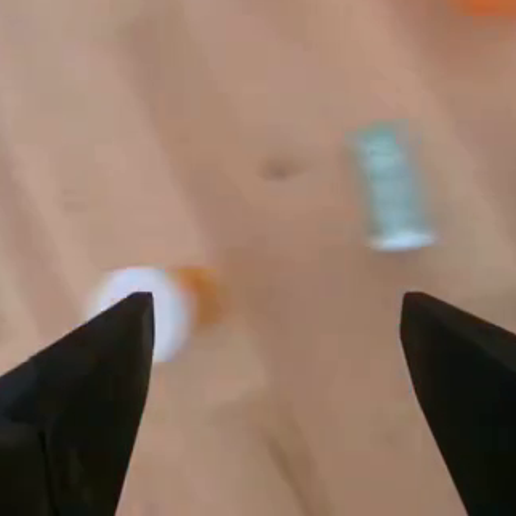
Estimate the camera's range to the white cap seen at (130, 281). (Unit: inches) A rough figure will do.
9

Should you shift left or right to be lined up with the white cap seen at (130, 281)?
left

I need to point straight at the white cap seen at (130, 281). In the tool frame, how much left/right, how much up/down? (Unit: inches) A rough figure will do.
left 2, down 2

